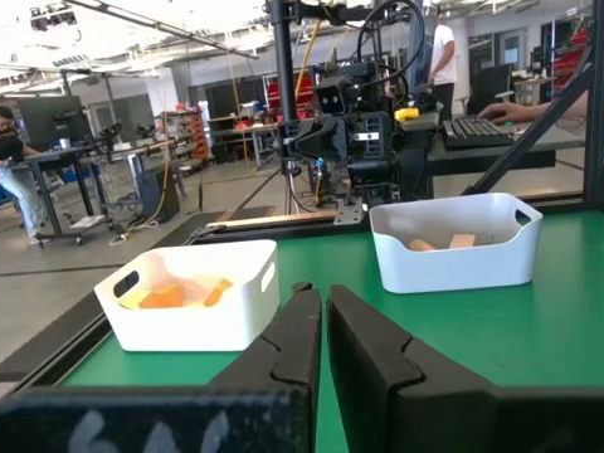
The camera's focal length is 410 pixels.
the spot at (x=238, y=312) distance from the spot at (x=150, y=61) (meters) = 5.62
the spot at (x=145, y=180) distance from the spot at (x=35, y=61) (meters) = 2.26
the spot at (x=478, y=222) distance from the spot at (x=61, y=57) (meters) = 5.91
